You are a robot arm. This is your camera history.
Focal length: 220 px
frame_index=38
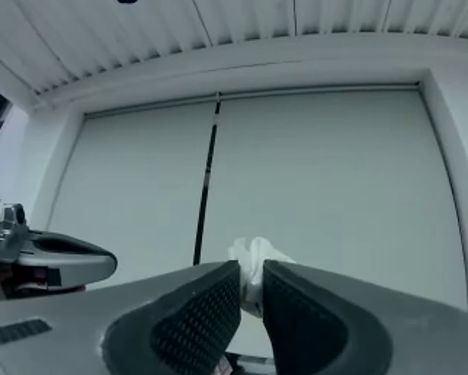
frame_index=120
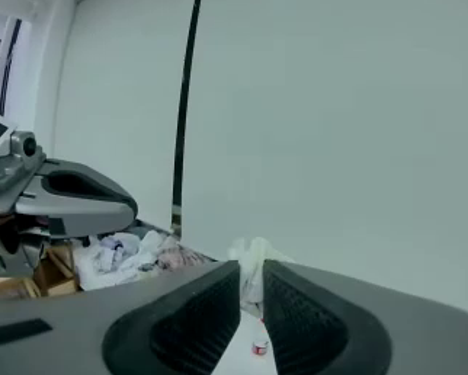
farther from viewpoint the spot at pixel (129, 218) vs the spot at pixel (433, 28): The spot at pixel (433, 28).
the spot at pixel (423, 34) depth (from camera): 0.5 m.
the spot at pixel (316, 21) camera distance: 0.7 m.
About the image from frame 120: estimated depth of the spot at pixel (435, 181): 0.6 m.
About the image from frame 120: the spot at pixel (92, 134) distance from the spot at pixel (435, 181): 2.0 m.
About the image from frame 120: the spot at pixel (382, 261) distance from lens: 0.7 m.
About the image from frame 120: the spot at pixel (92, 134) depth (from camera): 1.5 m.
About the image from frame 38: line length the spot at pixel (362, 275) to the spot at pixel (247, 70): 1.7 m.
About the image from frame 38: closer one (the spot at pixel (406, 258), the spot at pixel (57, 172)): The spot at pixel (406, 258).
